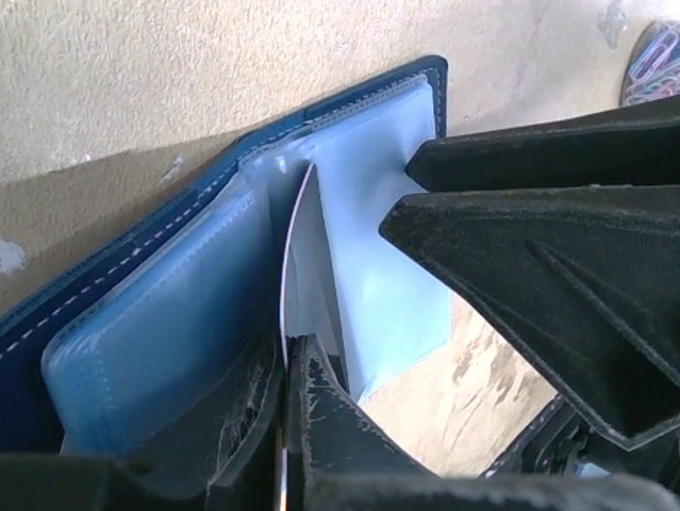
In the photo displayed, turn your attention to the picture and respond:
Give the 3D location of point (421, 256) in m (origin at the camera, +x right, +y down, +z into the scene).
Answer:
(0.020, 0.000, 0.158)

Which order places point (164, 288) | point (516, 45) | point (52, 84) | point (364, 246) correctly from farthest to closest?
point (516, 45), point (364, 246), point (164, 288), point (52, 84)

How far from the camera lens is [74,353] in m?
0.113

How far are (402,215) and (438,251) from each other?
13 millimetres

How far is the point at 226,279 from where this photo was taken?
5.57 inches

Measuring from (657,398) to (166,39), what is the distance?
0.135m

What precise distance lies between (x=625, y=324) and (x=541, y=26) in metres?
0.136

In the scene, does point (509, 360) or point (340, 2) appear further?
point (509, 360)

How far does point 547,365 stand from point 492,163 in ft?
0.182

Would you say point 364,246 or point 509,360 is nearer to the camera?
point 364,246

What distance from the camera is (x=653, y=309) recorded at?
0.141 metres

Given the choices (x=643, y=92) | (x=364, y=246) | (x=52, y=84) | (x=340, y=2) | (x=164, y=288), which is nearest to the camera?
(x=52, y=84)

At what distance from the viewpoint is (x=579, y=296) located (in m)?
0.147

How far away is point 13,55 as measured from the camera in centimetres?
9.9

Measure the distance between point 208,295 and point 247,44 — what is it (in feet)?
0.182

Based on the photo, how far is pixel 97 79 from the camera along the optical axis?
0.366 feet

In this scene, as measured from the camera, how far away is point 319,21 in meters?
0.147

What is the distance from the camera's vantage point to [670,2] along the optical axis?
0.328m

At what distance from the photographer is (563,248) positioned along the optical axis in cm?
14.1

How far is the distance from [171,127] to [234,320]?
1.87 inches

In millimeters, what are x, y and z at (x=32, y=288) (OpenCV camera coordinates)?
(-58, 6, 116)

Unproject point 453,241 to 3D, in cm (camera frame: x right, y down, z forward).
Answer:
(2.7, -0.3, 15.1)
